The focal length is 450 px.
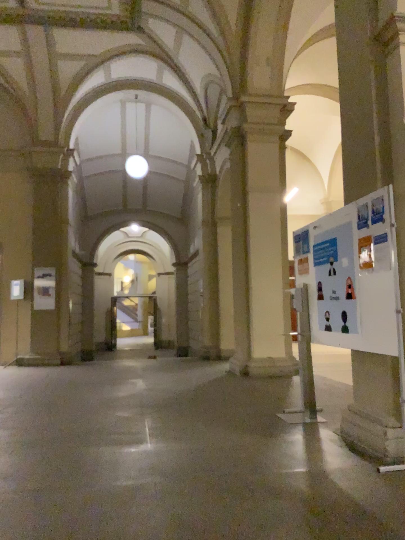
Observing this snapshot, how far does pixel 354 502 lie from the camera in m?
2.52

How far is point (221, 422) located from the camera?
169 inches

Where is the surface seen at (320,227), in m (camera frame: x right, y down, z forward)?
(1.13, -0.35, 4.28)

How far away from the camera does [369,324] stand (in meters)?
3.54

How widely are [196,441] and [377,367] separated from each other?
1.57 metres

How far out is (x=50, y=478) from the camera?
9.63 feet

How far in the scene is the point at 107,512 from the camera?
96.3 inches

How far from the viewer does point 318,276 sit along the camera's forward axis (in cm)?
435

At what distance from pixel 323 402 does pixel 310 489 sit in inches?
91.5

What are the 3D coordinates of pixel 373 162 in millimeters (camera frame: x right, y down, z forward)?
(1339, -793, 3514)

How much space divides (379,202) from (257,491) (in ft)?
7.21

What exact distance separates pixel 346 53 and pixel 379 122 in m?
0.87

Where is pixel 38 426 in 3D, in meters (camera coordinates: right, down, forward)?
(-1.54, 1.53, 4.25)

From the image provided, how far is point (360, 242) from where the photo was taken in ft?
11.7

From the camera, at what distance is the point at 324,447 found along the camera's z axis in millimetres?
3479

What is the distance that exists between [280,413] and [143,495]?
89.8 inches

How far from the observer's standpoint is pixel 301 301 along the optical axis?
4.87 metres
